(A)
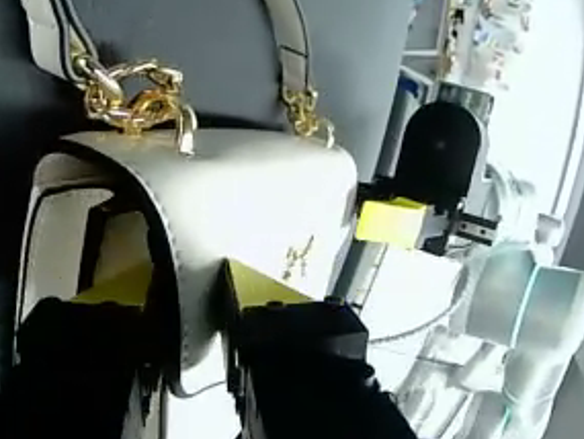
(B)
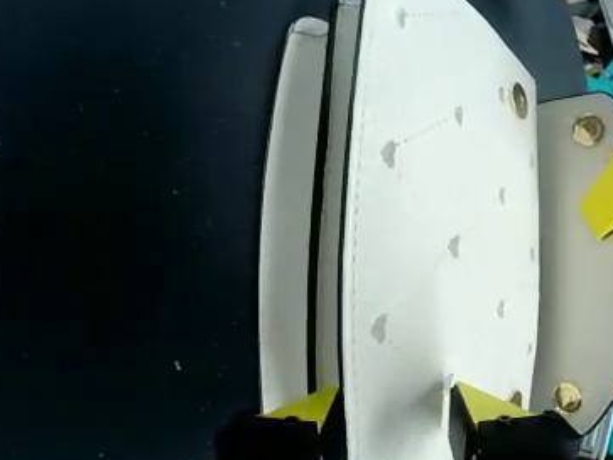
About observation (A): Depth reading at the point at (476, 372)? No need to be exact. 1261 millimeters
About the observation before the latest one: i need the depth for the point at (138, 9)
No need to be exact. 111 millimeters
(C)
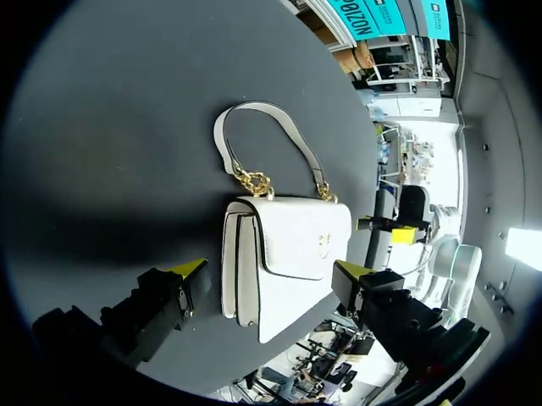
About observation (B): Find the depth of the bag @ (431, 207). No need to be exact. 108 millimeters
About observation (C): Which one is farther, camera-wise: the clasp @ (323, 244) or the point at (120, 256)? The clasp @ (323, 244)
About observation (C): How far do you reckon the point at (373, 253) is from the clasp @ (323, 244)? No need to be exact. 1023 millimeters
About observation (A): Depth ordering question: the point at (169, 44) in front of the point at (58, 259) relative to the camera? Nope
